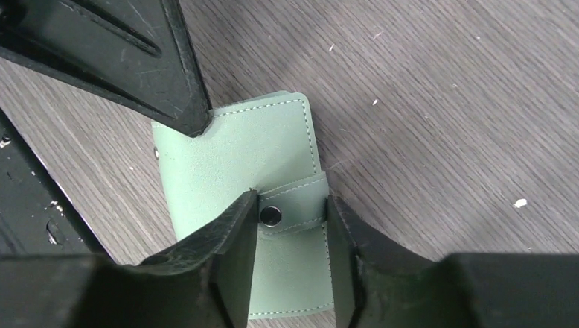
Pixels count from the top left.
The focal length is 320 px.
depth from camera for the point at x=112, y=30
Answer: 10.9 centimetres
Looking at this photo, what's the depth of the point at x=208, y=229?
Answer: 9.9 centimetres
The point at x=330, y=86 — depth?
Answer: 16.0 centimetres
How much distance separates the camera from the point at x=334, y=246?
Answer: 11.4 centimetres
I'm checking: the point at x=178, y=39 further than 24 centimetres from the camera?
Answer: no
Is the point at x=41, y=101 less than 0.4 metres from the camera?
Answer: yes
